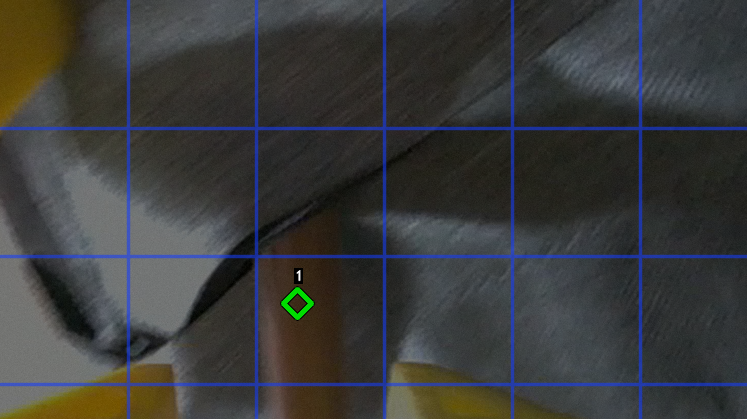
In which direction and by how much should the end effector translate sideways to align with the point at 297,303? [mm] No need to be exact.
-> Right: 2 mm
